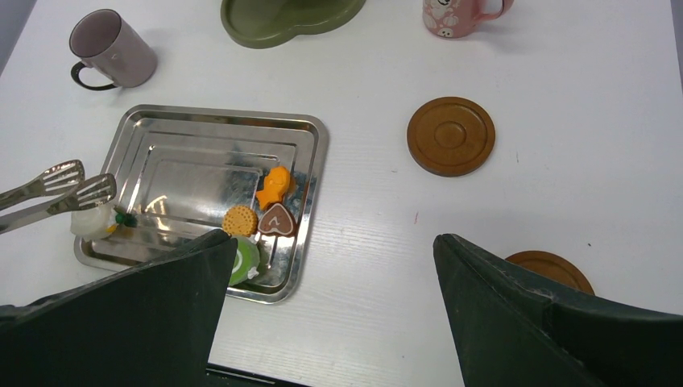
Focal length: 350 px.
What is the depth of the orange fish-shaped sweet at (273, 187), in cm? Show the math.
Real size ≈ 6.3 cm
Opposite edges: (261, 209), (285, 168)
Size in pixels = √((285 − 261)² + (209 − 168)²) = 48 px
Depth = focal length × real size ÷ size in pixels = 350 × 6.3 ÷ 48 = 45.9 cm
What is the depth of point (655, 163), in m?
0.398
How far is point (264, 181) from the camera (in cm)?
47.0
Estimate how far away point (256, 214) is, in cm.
47.0
